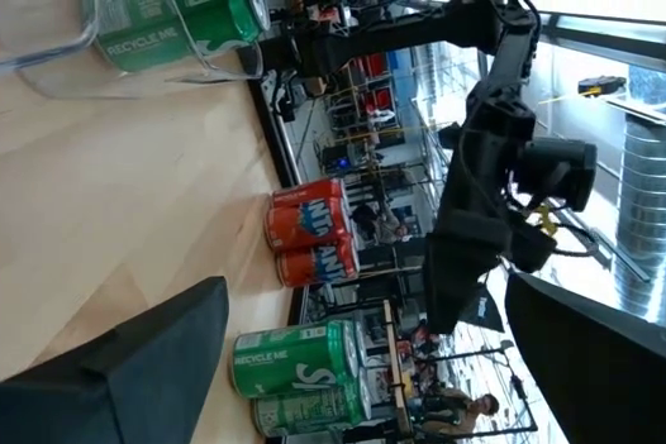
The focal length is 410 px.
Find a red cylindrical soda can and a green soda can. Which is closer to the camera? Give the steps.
Red cylindrical soda can: at (320, 265), depth ≈ 68.7 cm
Green soda can: at (143, 42), depth ≈ 32.2 cm
Compare the depths: 32.2 < 68.7
Closer to the camera: green soda can
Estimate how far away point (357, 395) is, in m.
0.436
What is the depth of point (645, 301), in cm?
316.5
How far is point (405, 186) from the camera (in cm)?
474.0
